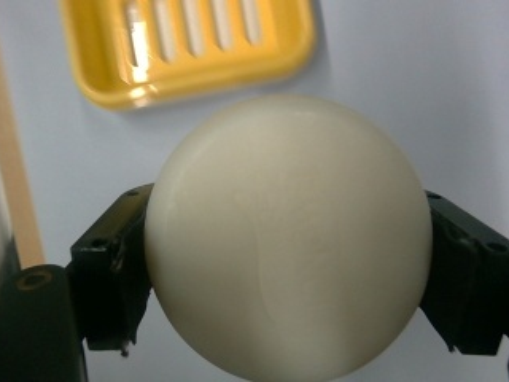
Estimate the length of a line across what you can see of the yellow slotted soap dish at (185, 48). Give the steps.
Actual size ≈ 12.6 cm
Opposite edges: (70, 54), (310, 54)
Size in pixels = 310 − 70 = 240 px
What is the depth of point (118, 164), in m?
0.222
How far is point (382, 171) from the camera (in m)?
0.073
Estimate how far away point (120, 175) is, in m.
0.222
